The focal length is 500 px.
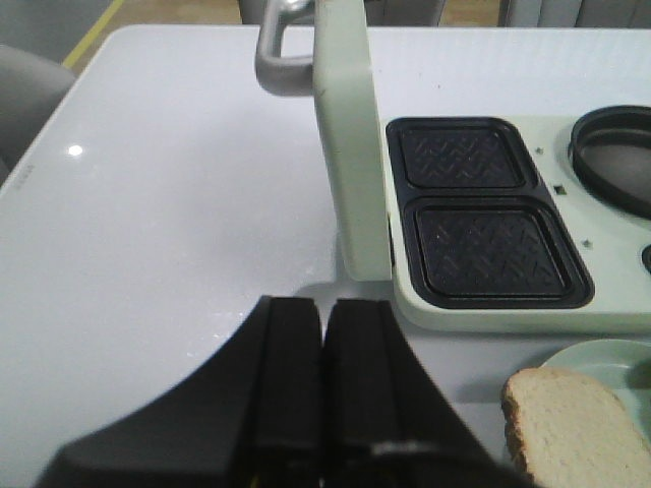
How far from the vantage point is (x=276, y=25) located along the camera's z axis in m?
0.331

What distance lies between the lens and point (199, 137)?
0.613m

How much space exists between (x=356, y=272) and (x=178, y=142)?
1.193 feet

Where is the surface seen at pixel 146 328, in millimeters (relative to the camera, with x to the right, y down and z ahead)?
(-151, 91, 423)

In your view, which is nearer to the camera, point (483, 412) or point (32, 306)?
point (483, 412)

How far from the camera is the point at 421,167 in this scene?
48.1cm

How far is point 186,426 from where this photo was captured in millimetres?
68

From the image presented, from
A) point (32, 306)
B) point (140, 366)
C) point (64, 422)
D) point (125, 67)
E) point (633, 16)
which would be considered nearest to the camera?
point (64, 422)

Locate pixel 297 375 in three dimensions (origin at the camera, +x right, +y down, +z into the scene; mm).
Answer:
(-5, 27, 88)

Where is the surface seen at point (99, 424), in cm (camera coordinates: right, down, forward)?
(-16.5, 14.7, 36.5)

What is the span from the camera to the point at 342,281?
1.504 ft

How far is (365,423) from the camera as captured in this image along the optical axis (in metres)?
0.074

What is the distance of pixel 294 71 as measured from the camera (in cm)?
28.9

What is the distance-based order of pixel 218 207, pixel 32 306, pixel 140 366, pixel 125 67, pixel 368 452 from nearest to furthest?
pixel 368 452, pixel 140 366, pixel 32 306, pixel 218 207, pixel 125 67

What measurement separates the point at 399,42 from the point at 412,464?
2.626ft

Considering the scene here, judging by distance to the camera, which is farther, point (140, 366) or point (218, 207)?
point (218, 207)

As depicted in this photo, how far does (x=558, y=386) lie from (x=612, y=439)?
44mm

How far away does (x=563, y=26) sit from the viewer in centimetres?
127.5

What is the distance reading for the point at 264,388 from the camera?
0.083 m

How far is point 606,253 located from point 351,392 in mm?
393

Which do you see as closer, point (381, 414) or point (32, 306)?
point (381, 414)

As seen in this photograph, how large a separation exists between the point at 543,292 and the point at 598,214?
0.109 meters

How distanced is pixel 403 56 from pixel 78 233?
0.519m
